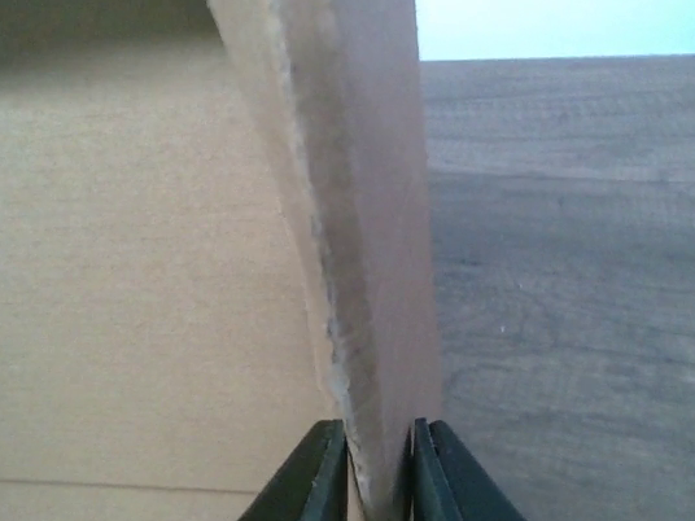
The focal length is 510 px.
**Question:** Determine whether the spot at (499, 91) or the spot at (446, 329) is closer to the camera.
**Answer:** The spot at (446, 329)

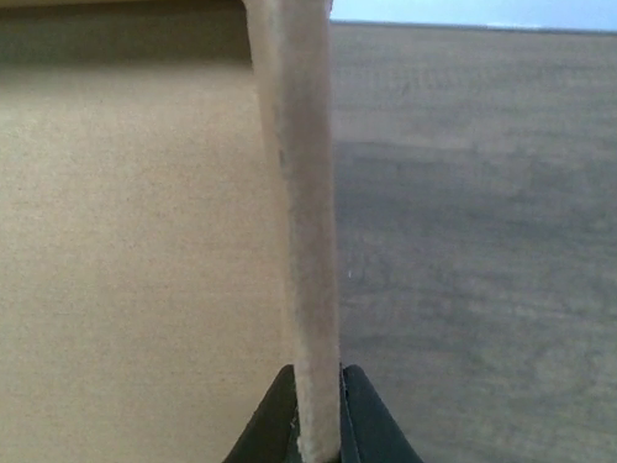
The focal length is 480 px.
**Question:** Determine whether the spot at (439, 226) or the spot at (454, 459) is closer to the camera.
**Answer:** The spot at (454, 459)

